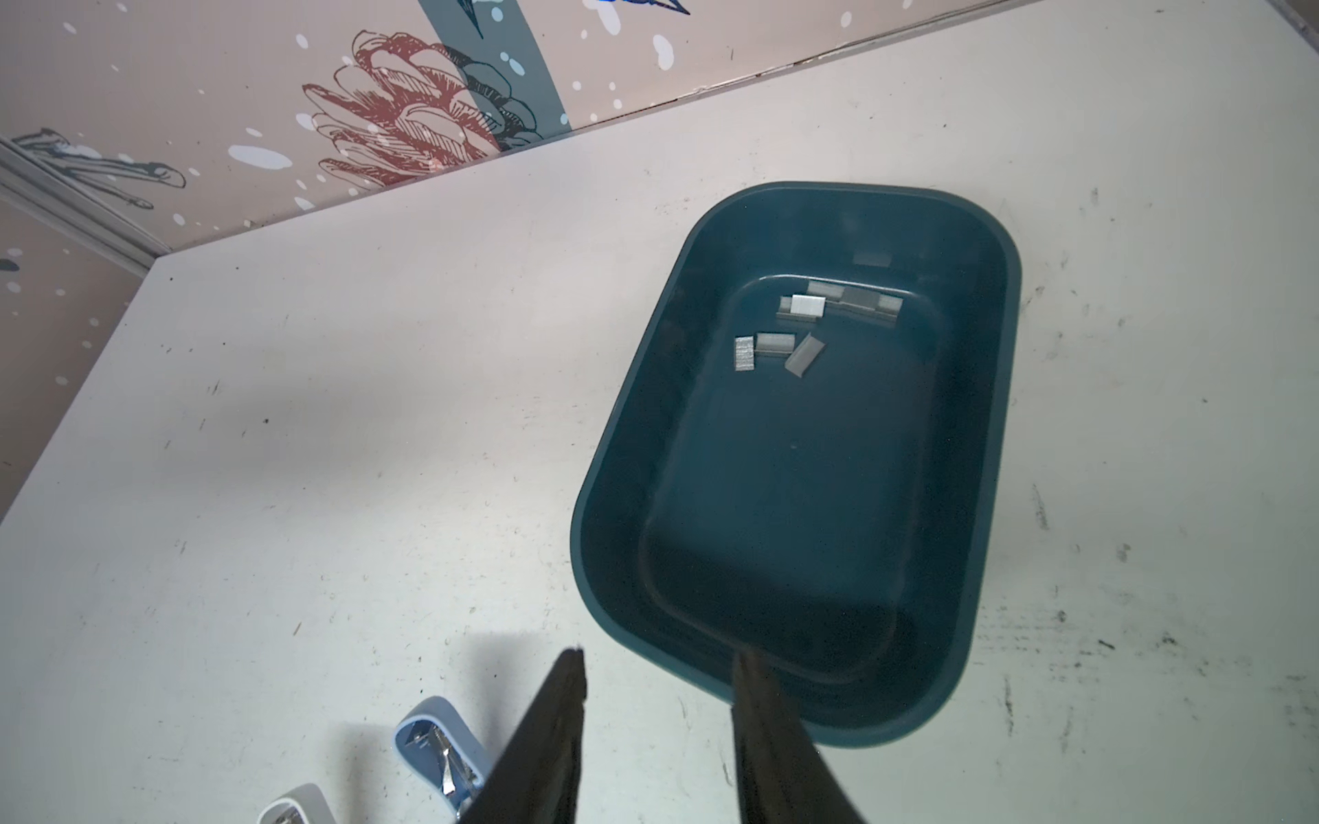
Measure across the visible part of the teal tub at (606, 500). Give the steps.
Physical size ≈ 16.4 cm
Edge pixels: (607, 425), (996, 485)
Size in the image = √((996 - 607)² + (485 - 425)²) = 394 px
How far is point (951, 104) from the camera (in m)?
0.342
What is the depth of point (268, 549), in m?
0.351
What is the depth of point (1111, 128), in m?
0.296
